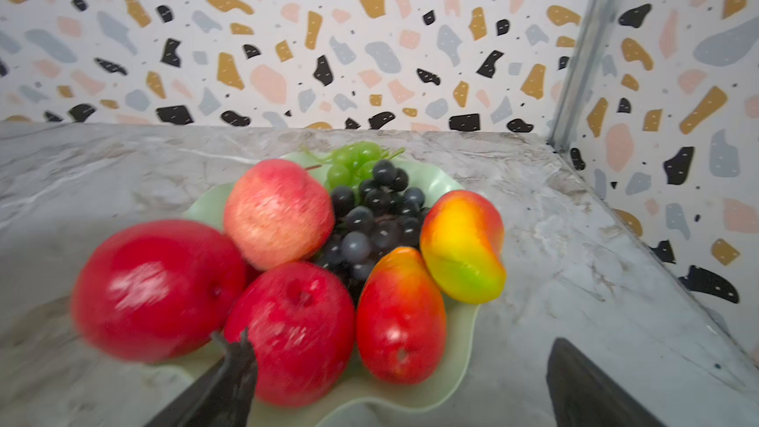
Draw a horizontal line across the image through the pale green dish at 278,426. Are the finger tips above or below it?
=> Above.
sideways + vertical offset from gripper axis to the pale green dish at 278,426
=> Left: 5.5cm, down: 5.6cm.
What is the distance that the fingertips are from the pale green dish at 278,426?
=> ~7.9cm.
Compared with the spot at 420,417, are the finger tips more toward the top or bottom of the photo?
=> Top.
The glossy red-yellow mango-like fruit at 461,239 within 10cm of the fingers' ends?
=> Yes.
